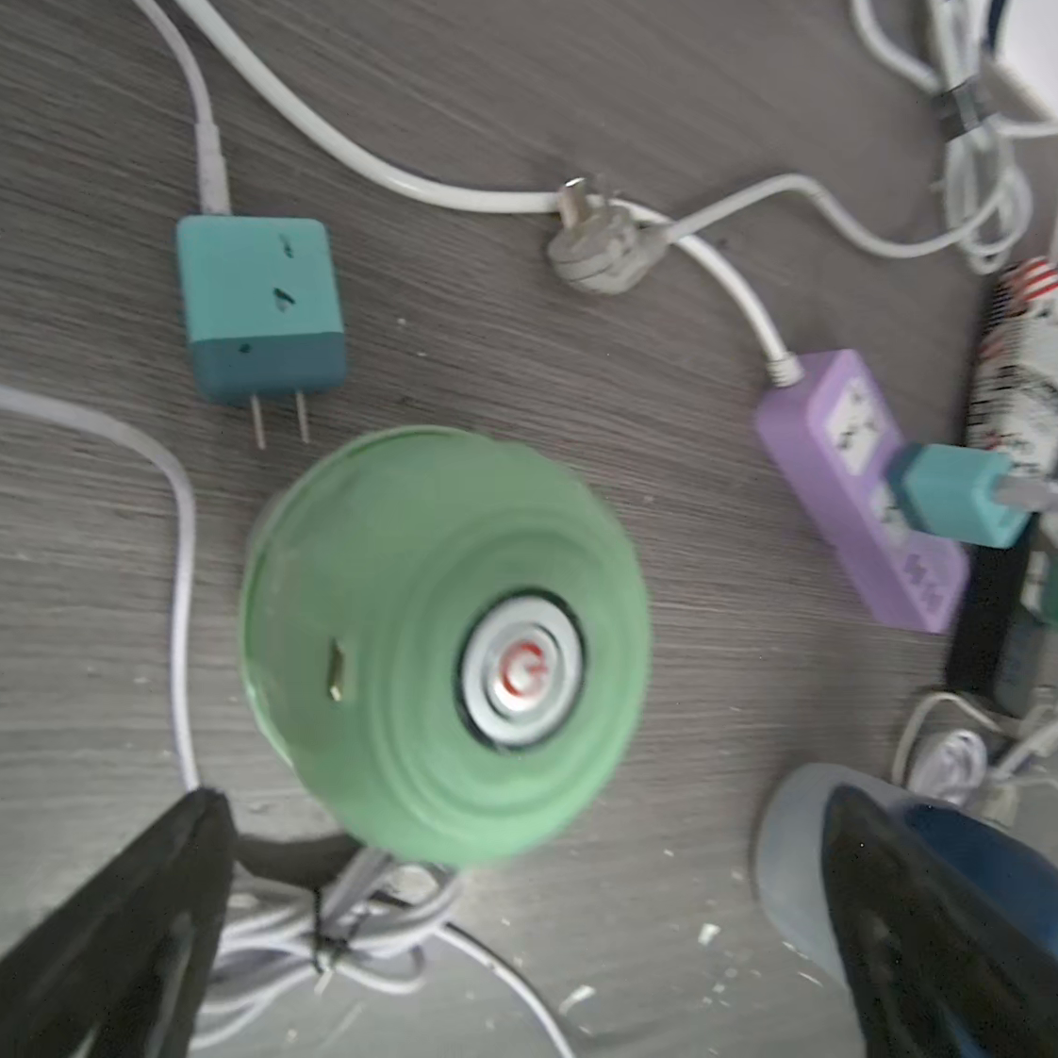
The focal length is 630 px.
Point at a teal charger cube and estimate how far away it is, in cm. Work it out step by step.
Position in the image: (259, 282)
Edges: (185, 314), (339, 297)
Apparent size = sqrt((339 - 185)**2 + (314 - 297)**2) = 155 px
Actual size ~ 4.1 cm
Distance from the camera = focal length * actual size / apparent size = 630 * 4.1 / 155 = 16.7 cm
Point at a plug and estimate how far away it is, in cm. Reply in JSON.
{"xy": [599, 254], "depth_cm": 23.3}
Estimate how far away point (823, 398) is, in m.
0.291
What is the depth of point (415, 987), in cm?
22.6
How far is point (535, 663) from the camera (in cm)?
11.8
